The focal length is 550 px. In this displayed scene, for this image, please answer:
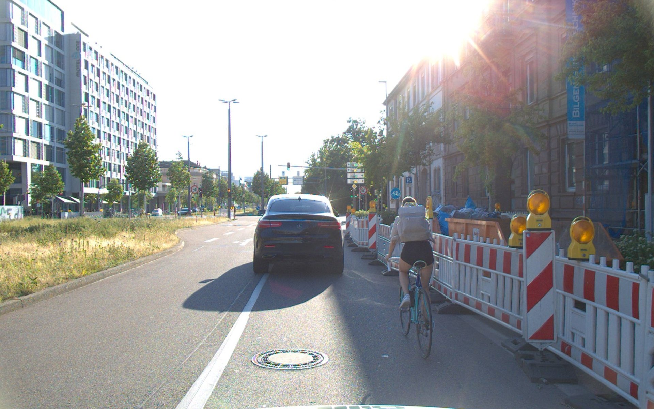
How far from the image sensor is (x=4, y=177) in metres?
45.8

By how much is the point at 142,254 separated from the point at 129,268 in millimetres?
2314

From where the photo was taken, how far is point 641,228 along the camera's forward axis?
31.5 ft

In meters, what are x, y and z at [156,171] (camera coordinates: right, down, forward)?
(-11.66, -1.85, 36.39)

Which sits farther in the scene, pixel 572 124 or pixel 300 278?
pixel 572 124

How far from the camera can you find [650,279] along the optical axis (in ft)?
12.6

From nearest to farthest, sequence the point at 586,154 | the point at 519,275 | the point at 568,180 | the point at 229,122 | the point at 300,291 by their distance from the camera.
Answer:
the point at 519,275
the point at 300,291
the point at 586,154
the point at 568,180
the point at 229,122

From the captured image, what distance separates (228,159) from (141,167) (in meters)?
23.8

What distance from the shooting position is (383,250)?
13.9 m

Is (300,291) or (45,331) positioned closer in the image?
(45,331)

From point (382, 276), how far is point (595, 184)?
290 inches

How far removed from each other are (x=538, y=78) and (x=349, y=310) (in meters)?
17.7

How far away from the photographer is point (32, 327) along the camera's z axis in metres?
6.70

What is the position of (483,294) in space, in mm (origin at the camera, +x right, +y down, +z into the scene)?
(1999, 1179, 7283)

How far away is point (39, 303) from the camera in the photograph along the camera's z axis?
831 cm

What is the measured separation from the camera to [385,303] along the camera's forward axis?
340 inches

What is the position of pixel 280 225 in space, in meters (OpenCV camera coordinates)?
(-1.06, 0.47, 11.26)

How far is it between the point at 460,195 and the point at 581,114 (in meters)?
17.9

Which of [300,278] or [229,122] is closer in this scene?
[300,278]

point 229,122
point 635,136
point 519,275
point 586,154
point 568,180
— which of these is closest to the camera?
point 519,275

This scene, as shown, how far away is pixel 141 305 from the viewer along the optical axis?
828 cm

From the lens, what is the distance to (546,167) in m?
21.6

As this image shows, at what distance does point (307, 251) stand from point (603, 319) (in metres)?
7.23
